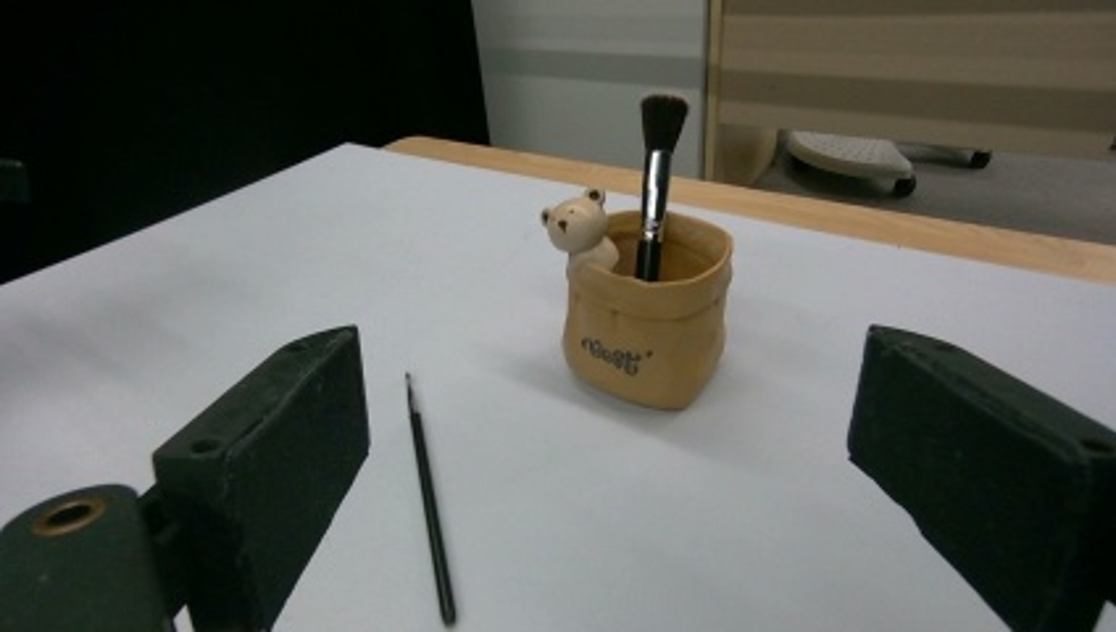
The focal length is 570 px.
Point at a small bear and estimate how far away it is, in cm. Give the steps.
Location: (575, 222)
Opposite edges: (571, 198), (586, 262)
Size in the image = sqrt((586 - 571)^2 + (262 - 198)^2) = 66 px
True size: about 2.9 cm
Distance from the camera = focal length * true size / size in the image = 570 * 2.9 / 66 = 25.0 cm
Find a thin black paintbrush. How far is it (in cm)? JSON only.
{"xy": [664, 106], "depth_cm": 27.9}
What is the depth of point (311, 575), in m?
0.231
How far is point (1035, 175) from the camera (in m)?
1.738
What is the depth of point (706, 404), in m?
0.287
